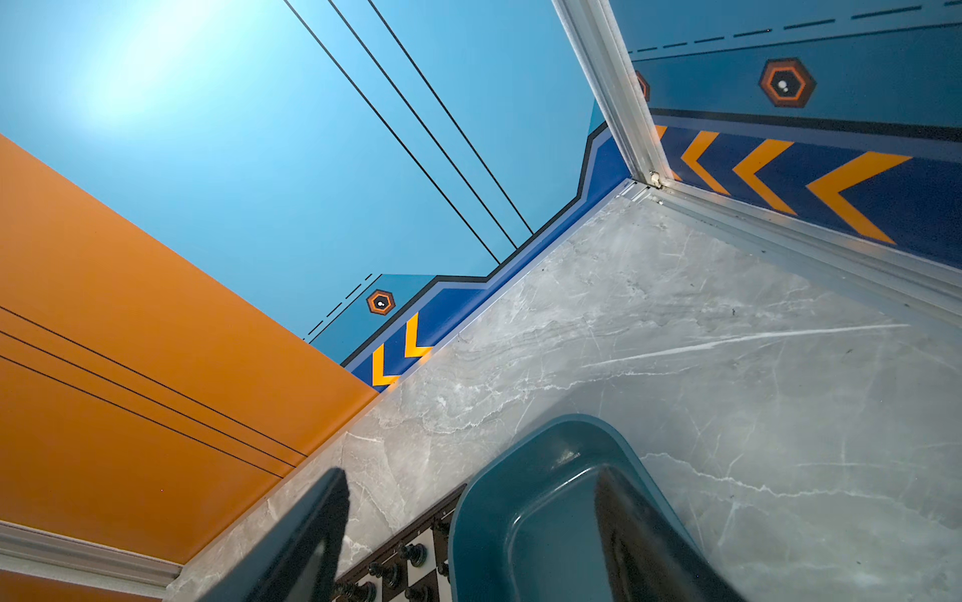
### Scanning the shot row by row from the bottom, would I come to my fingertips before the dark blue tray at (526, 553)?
No.

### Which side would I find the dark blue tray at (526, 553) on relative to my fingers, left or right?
Right.

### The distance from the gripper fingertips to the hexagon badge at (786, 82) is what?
Around 395 mm.

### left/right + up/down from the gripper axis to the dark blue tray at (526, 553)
Right by 51 mm and down by 232 mm.

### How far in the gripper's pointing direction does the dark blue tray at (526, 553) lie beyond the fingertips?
Around 103 mm.

